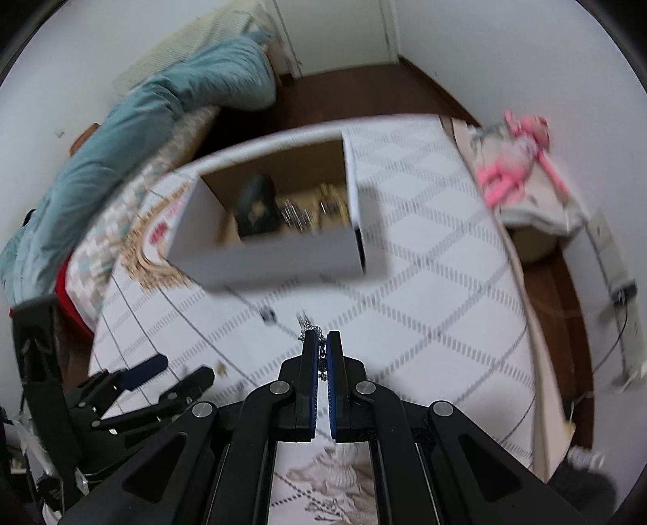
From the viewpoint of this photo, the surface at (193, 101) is 23in away.
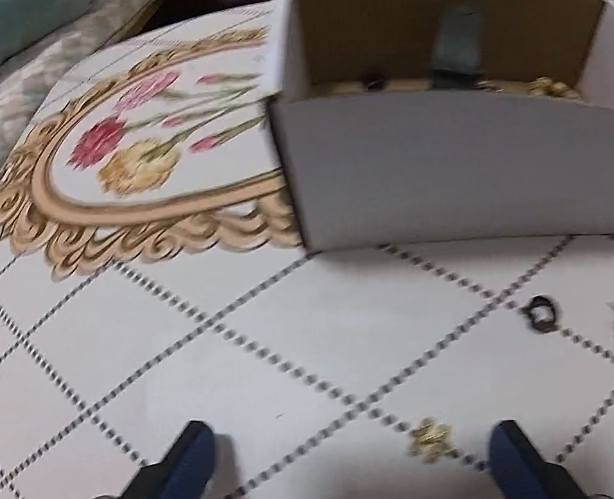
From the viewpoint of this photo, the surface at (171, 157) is 8in away.
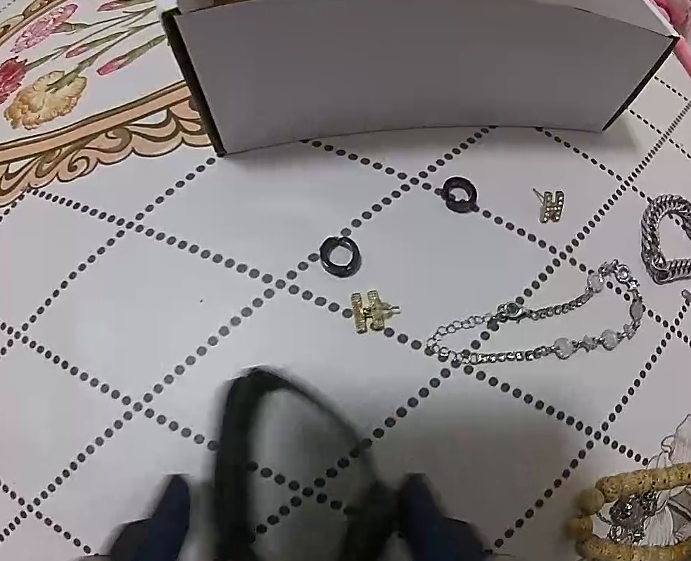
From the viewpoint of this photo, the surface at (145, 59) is 7in away.
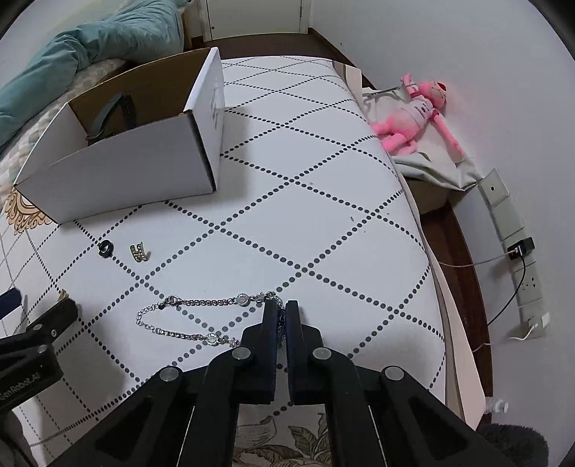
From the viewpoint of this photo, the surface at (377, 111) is 24in away.
